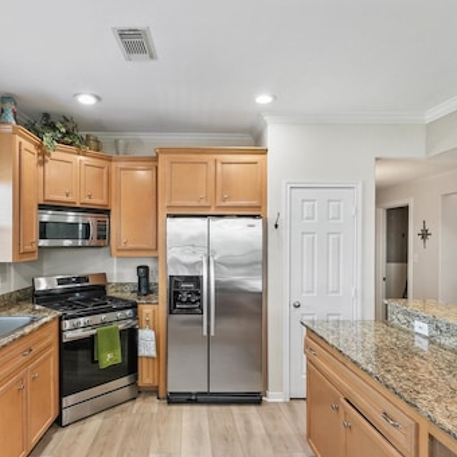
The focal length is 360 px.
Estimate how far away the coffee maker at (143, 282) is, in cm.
372.5
